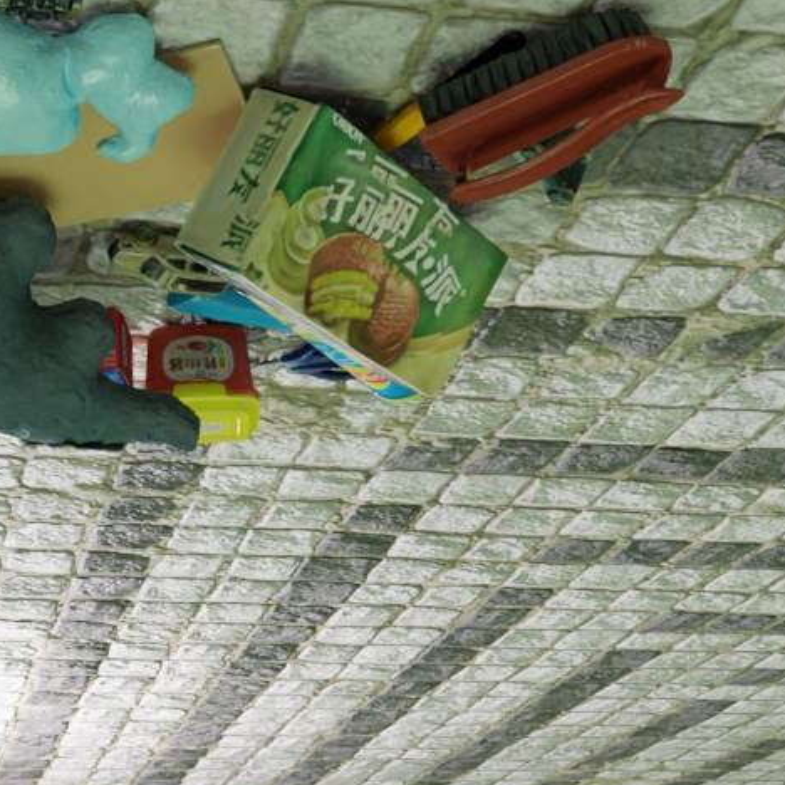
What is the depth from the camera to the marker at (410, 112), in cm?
93.0
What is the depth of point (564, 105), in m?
0.856
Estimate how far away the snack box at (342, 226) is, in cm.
98.2
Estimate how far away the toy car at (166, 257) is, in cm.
107.6
